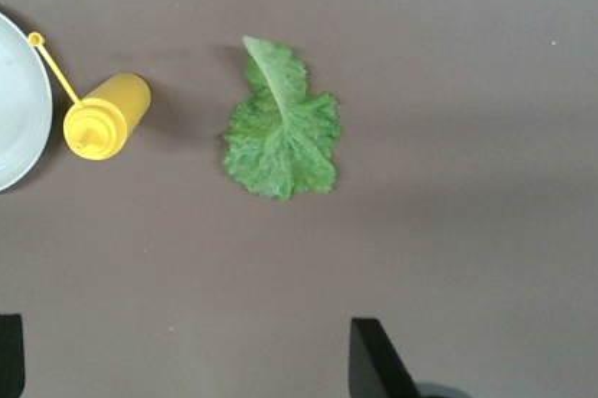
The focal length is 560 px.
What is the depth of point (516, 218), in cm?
57.1
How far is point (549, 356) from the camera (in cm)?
60.7
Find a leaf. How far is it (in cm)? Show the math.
Location: (284, 131)
Edge pixels: (271, 197), (299, 61)
Size in the image = √((299 − 271)² + (197 − 61)²) = 139 px
Physical size ≈ 13.8 cm
Distance = focal length × physical size ÷ size in the image = 560 × 13.8 ÷ 139 = 55.6 cm
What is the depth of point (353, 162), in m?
0.560
